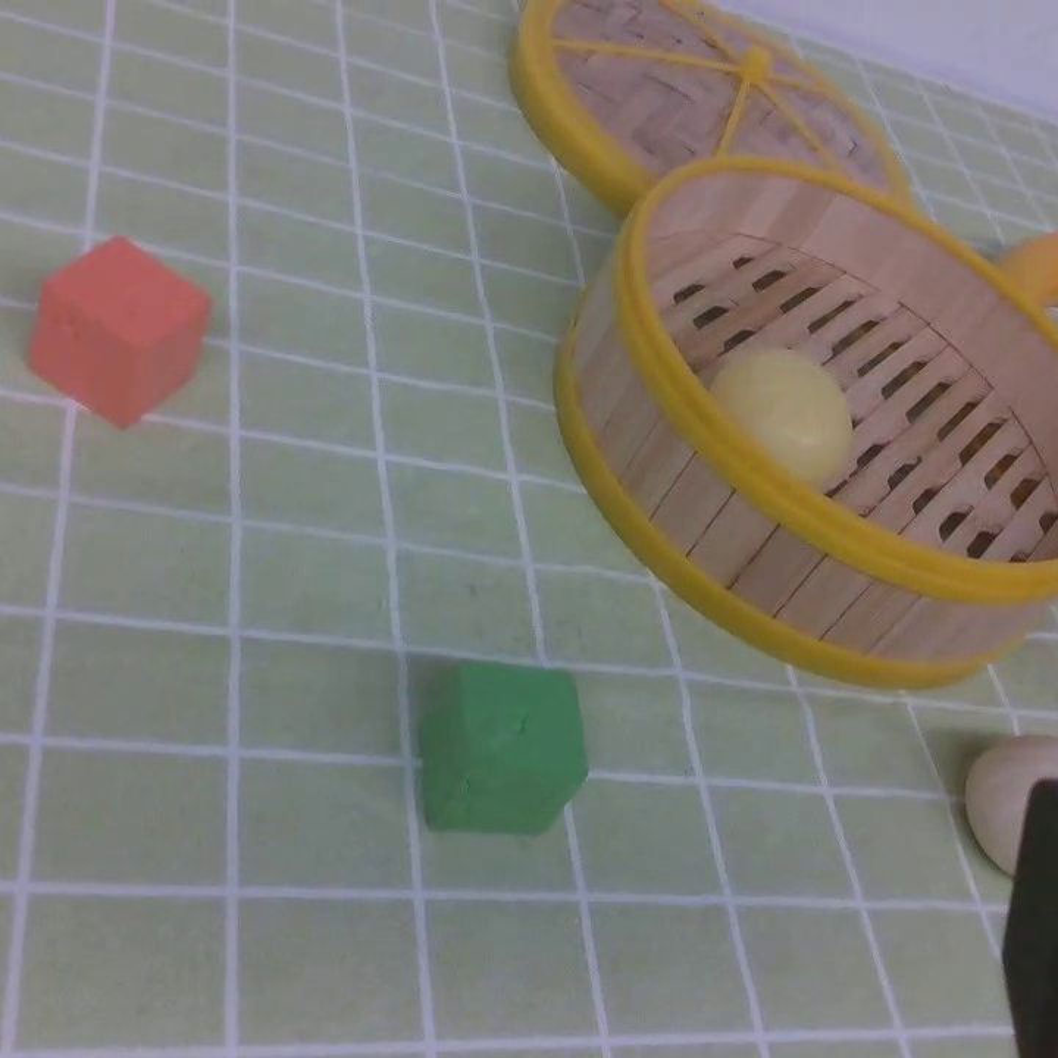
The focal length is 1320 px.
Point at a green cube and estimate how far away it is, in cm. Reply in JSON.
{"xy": [500, 717], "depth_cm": 35.7}
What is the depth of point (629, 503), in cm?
46.4
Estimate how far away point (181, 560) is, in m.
0.39
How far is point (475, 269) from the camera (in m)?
0.54
